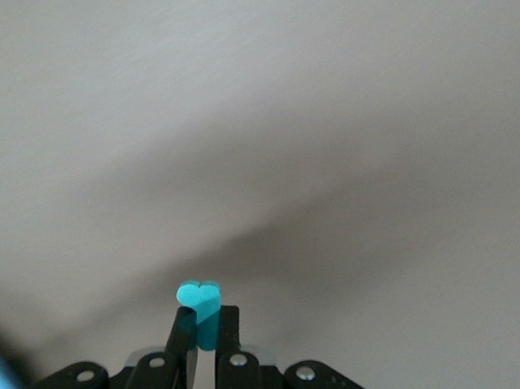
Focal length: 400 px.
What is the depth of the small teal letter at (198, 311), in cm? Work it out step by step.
Actual span: about 2.5 cm
Edges: (198, 281), (198, 347)
Span in pixels = 347 - 281 = 66 px
Depth = focal length * actual span / span in pixels = 400 * 2.5 / 66 = 15.2 cm
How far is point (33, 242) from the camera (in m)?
0.23
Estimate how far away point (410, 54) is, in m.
0.22
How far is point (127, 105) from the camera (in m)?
0.22
